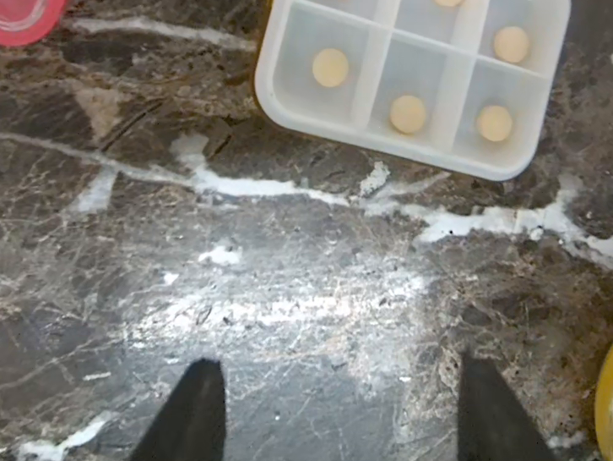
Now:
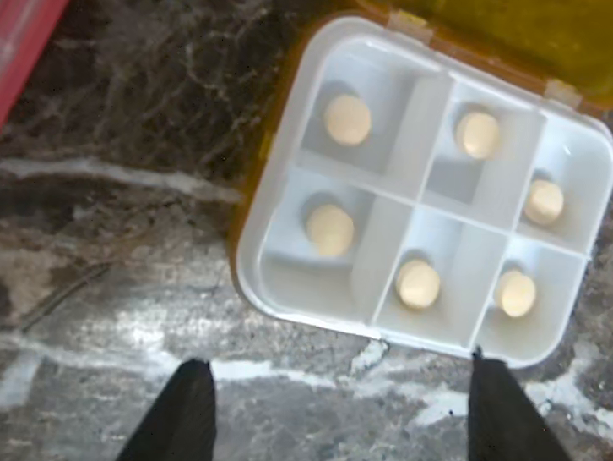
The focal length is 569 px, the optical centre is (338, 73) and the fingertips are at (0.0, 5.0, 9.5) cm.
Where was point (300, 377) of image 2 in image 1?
[318, 196]
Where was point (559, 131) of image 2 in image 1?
out of view
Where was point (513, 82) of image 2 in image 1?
out of view
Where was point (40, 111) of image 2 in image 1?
out of view
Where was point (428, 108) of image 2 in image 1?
out of view
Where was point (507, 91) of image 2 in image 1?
out of view
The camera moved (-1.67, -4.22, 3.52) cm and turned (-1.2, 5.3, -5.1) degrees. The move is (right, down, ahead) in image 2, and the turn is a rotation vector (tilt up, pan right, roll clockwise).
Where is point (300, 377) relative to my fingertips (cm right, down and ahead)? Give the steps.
Same point in image 1: (318, 196)
Lens distortion: small
Corrected for the turn = (318, 196) rotated by (1.2, -5.3, 5.1) degrees = (255, 180)
Shift in y = 180 - 377 = -197 px
Pixels from centre = 180 - 73 = 107 px
Depth = (focal length · move down - pixels from centre · move ahead) / shift = (569 · (-4.22) - 107 · 3.52) / (-197) = (-2401.18 - 376.64) / (-197) = -2777.82 / (-197) = 14.1 cm
Right of the camera ≈ -0.9 cm
Down from the camera ≈ 7.1 cm
Offset = (right, down, depth) - fingertips = (-0.9, 7.1, 14.1) - (0.0, 5.0, 9.5) = (-0.9, 2.1, 4.6) cm
Between the fingers? no
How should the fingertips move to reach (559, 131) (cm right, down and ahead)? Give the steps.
Same point in image 1: out of view, so can't triangulate
Estimated depth ≈ 15.3 cm
Right of the camera = (x - centre x) · depth / focal length = (559 - 338) · 15.3 / 569 = 5.9 cm
Down from the camera = (y - centre y) · depth / focal length = (131 - 73) · 15.3 / 569 = 1.6 cm
Offset = (right, down, depth) - fingertips = (5.9, 1.6, 15.3) - (0.0, 5.0, 9.5) = (5.9, -3.4, 5.8) cm
Between the fingers? no
